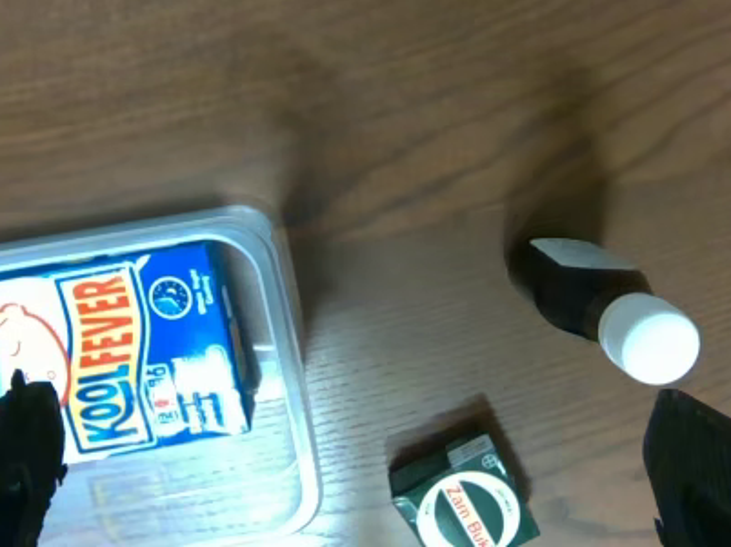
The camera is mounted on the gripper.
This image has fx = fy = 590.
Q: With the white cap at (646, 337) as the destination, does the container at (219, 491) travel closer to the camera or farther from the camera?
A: closer
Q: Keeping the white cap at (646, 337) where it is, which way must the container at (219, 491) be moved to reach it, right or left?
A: right
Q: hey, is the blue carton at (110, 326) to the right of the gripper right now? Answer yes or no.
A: No
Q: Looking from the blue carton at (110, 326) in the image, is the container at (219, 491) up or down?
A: down
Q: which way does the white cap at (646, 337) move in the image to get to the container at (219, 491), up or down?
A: down
